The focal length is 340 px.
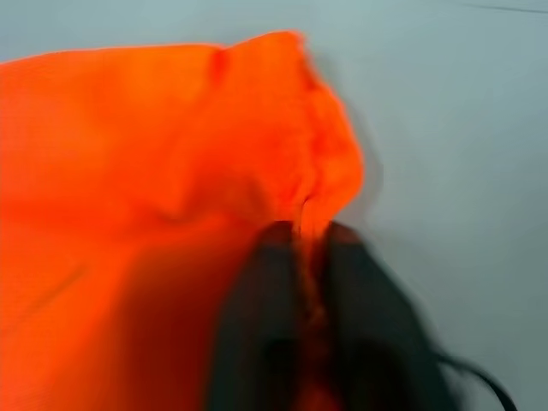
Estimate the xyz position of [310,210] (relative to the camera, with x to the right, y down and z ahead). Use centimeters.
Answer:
(0.9, 0.1, 9.1)

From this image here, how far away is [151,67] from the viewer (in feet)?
0.393

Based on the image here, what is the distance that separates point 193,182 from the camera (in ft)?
0.340

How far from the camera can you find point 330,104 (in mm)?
107

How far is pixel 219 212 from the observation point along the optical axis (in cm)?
10.0

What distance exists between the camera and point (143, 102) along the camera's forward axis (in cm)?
11.6

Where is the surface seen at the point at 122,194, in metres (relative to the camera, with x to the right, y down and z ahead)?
(-0.048, -0.004, 0.106)

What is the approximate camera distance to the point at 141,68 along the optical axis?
0.394ft

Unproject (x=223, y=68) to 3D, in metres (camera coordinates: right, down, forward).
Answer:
(-0.018, -0.047, 0.114)

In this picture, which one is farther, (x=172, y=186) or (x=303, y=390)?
(x=172, y=186)

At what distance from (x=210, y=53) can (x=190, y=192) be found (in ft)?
0.171

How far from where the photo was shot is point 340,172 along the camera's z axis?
9.6cm

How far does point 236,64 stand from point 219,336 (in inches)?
3.48

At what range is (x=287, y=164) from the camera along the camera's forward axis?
0.316 ft

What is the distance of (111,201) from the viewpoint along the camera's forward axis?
10.6 centimetres

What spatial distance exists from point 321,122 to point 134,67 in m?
0.072

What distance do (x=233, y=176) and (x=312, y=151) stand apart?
0.081ft

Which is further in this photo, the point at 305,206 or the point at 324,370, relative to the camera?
the point at 305,206

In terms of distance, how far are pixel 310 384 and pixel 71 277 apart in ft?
0.257

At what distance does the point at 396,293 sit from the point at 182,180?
0.069 meters
